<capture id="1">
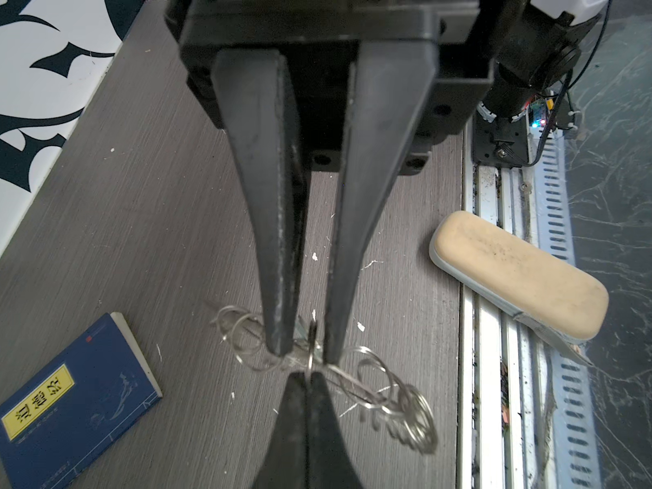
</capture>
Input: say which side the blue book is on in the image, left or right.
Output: left
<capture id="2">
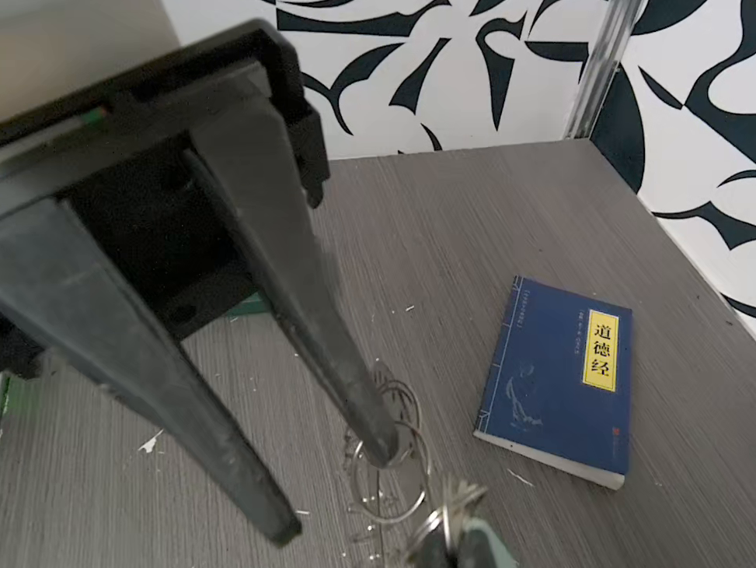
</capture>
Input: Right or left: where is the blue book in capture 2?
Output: right
